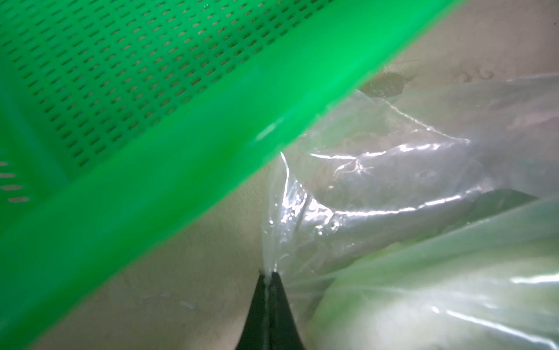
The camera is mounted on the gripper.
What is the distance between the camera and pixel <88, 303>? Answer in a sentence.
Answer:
Seen from the camera, pixel <88, 303> lies at a depth of 10.6 centimeters.
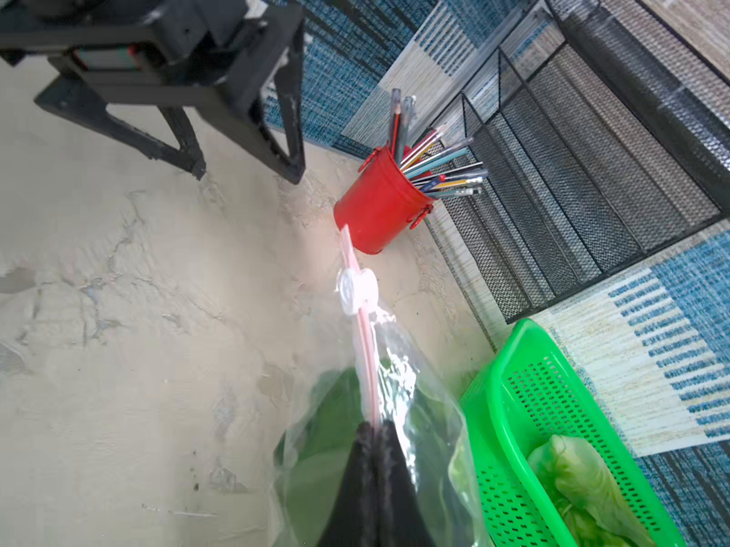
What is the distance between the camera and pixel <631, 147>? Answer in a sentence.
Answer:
Seen from the camera, pixel <631, 147> lies at a depth of 44.1 centimeters.
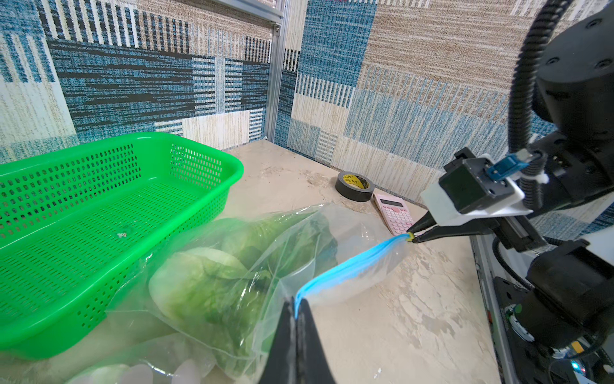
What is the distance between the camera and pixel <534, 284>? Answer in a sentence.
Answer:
Seen from the camera, pixel <534, 284> lies at a depth of 32.1 centimeters.
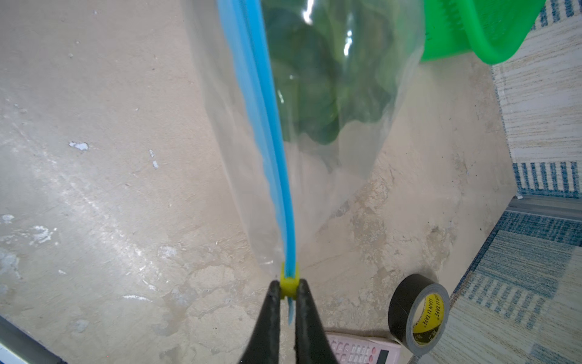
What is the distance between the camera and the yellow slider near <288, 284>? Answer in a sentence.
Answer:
Seen from the camera, the yellow slider near <288, 284> lies at a depth of 9.5 centimeters.
